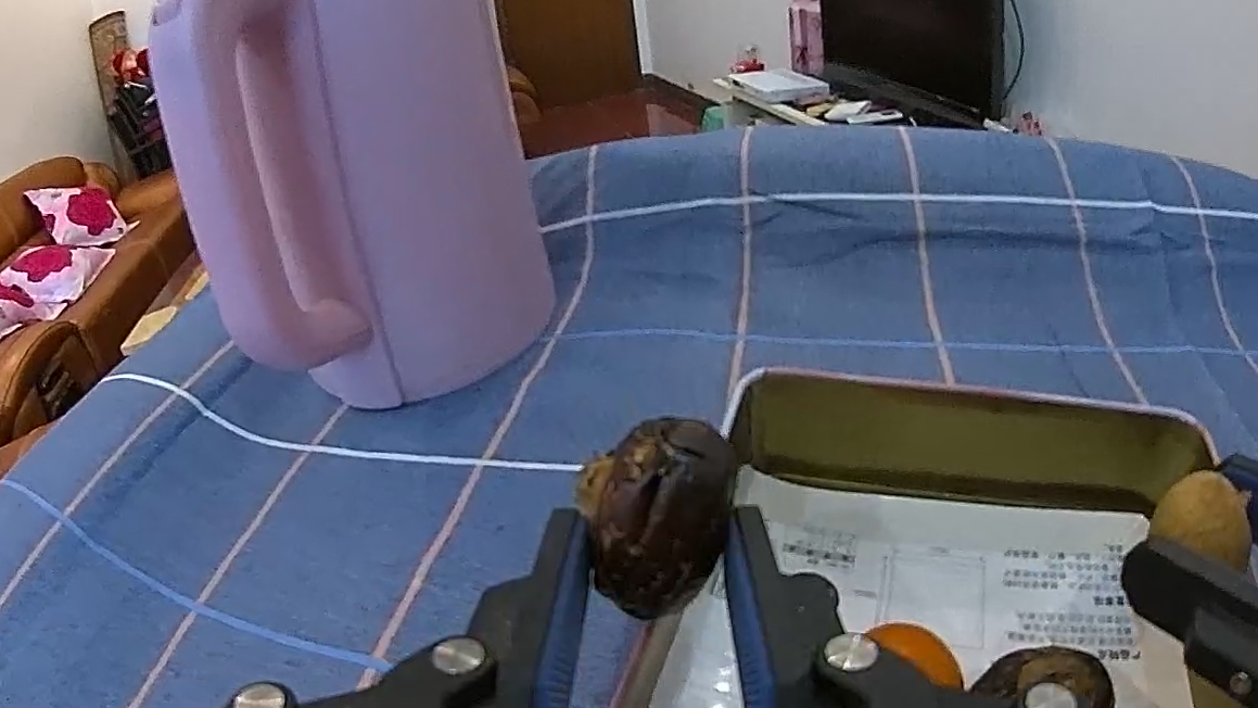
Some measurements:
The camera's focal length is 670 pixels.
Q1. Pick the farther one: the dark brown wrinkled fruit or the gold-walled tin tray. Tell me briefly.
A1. The gold-walled tin tray, by depth.

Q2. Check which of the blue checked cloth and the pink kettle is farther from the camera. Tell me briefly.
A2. The blue checked cloth is the more distant one.

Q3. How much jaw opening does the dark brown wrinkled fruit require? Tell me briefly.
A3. roughly 2.7 centimeters

